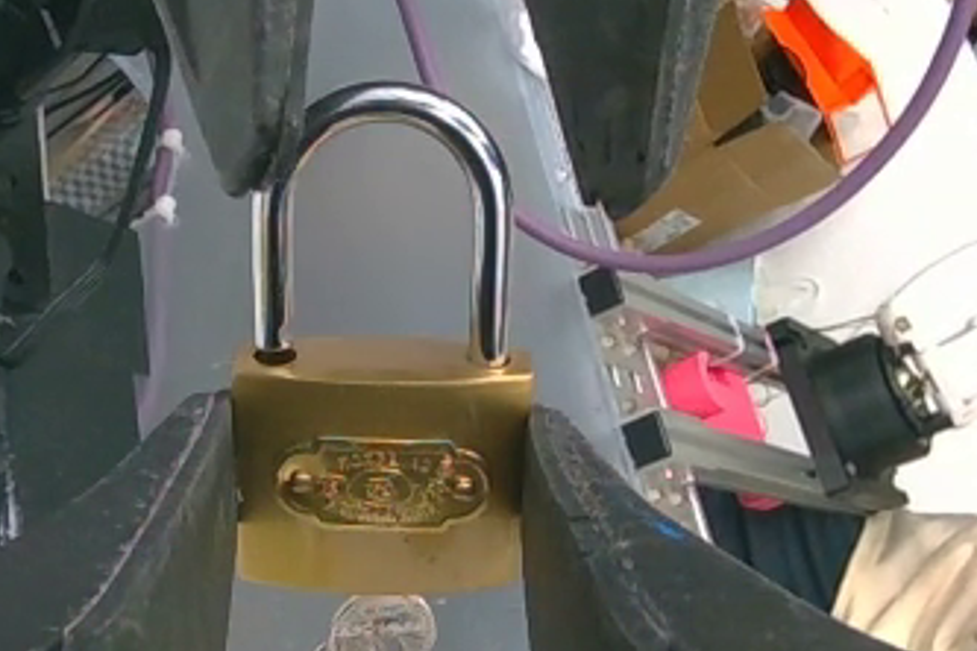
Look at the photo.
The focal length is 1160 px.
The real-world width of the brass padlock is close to 1.2 inches.
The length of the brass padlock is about 2.5 inches.
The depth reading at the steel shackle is 5.5 inches.
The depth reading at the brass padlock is 5.5 inches.
